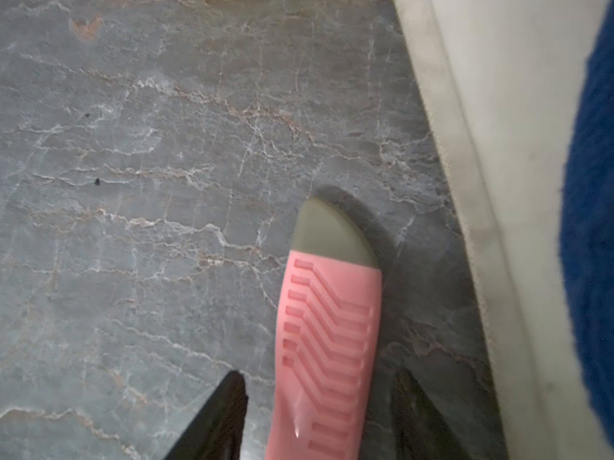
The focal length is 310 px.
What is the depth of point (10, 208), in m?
0.15
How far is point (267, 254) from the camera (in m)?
0.12
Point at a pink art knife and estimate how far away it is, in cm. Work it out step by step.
Pixel: (327, 328)
Endpoints: (275, 346), (375, 356)
Apparent size = √((375 - 275)² + (356 - 346)²) = 100 px
True size ≈ 3.3 cm
Distance from the camera = focal length · true size / apparent size = 310 · 3.3 / 100 = 10.2 cm
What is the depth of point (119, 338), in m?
0.13
